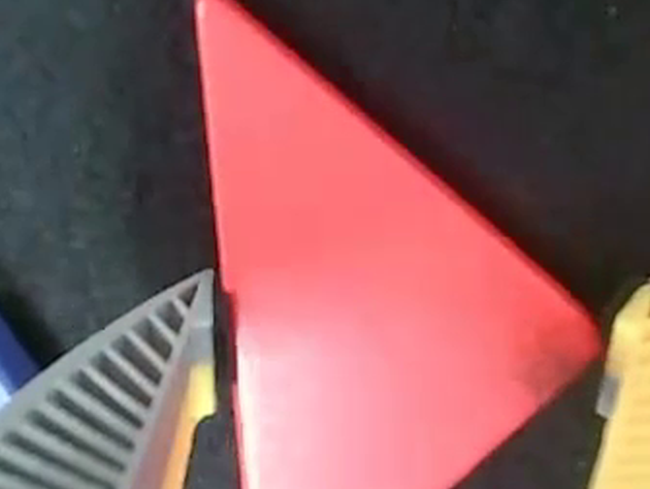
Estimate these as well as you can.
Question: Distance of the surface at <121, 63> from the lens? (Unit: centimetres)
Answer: 10

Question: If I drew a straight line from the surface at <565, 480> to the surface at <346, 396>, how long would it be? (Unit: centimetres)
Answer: 3

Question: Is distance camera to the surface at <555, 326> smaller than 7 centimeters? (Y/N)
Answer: N.

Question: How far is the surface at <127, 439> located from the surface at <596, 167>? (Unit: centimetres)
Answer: 6

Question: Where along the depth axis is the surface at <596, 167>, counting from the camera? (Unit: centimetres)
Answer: 10

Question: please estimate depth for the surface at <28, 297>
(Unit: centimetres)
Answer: 11

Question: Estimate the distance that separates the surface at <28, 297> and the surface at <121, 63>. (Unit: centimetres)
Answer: 3

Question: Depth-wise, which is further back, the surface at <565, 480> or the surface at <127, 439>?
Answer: surface at <565, 480>

